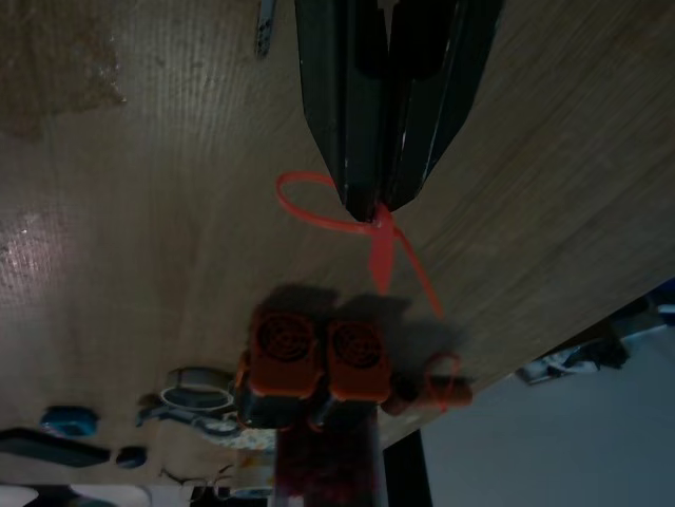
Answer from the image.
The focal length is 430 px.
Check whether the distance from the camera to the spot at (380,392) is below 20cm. no
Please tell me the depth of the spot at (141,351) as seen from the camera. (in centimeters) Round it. ~38cm
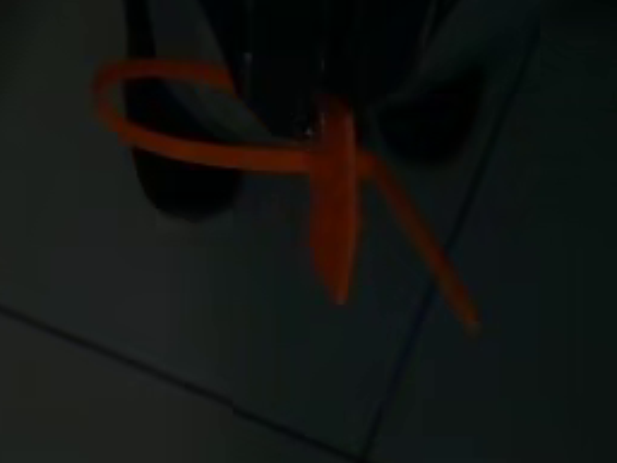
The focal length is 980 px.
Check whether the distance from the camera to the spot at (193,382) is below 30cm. no
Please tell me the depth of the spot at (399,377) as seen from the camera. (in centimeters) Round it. ~66cm
